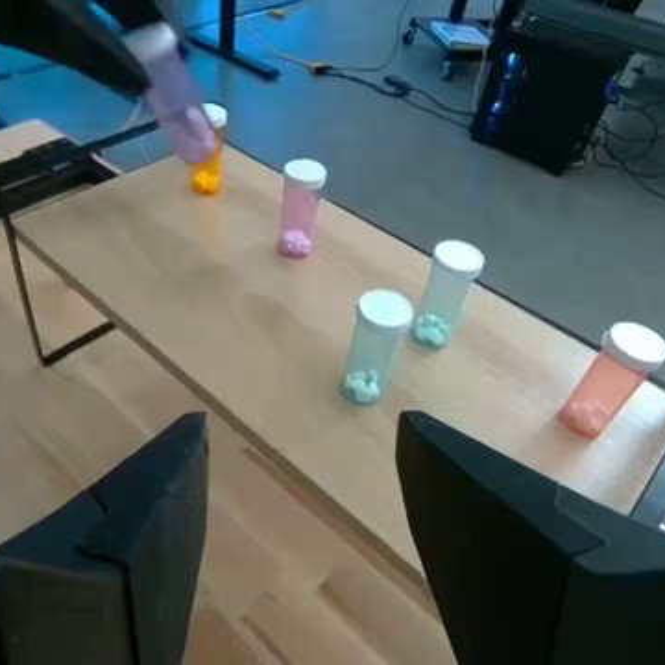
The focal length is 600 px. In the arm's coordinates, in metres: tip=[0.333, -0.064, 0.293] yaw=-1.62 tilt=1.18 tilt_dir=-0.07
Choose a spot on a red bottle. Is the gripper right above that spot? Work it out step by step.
Red bottle: pixel (616, 377)
Where the gripper would land: below the image
Gap right in the image ≈ 0.170 m
Gap up in the image ≈ 0.130 m
Image right, in the arm's axes = (cos(yaw), sin(yaw)) = (cos(-1.62), sin(-1.62)) = (-0.049, -0.999)
Image up, in the arm's axes = (-sin(yaw), cos(yaw)) = (0.999, -0.049)
Move = gap right * image right + gap up * image up = 0.170 * (-0.049, -0.999) + 0.130 * (0.999, -0.049) = (0.122, -0.176) m
Target = tip + move = (0.333, -0.064) + (0.122, -0.176) = (0.455, -0.240) m
Length of the move = sqrt(0.122^2 + (-0.176)^2) = 0.214 m
Lined up (within 0.02 m)? 0.214 >= 0.02, so no
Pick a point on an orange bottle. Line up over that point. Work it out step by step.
Orange bottle: pixel (207, 181)
Where the gripper would land: below the image
Gap right in the image ≈ -0.043 m
Gap up in the image ≈ 0.341 m
Image right, in the arm's axes = (cos(yaw), sin(yaw)) = (cos(-1.62), sin(-1.62)) = (-0.049, -0.999)
Image up, in the arm's axes = (-sin(yaw), cos(yaw)) = (0.999, -0.049)
Move = gap right * image right + gap up * image up = -0.043 * (-0.049, -0.999) + 0.341 * (0.999, -0.049) = (0.343, 0.026) m
Target = tip + move = (0.333, -0.064) + (0.343, 0.026) = (0.676, -0.038) m
Length of the move = sqrt(0.343^2 + 0.026^2) = 0.344 m
Lined up before moving (within 0.02 m)? 0.344 >= 0.02, so no
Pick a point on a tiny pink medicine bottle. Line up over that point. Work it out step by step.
Tiny pink medicine bottle: pixel (176, 91)
Where the gripper would land: below the image
Gap right in the image ≈ -0.048 m
Gap up in the image ≈ 0.222 m
Image right, in the arm's axes = (cos(yaw), sin(yaw)) = (cos(-1.62), sin(-1.62)) = (-0.049, -0.999)
Image up, in the arm's axes = (-sin(yaw), cos(yaw)) = (0.999, -0.049)
Move = gap right * image right + gap up * image up = -0.048 * (-0.049, -0.999) + 0.222 * (0.999, -0.049) = (0.224, 0.037) m
Target = tip + move = (0.333, -0.064) + (0.224, 0.037) = (0.557, -0.027) m
Length of the move = sqrt(0.224^2 + 0.037^2) = 0.227 m
Lined up before moving (within 0.02 m)? 0.227 >= 0.02, so no
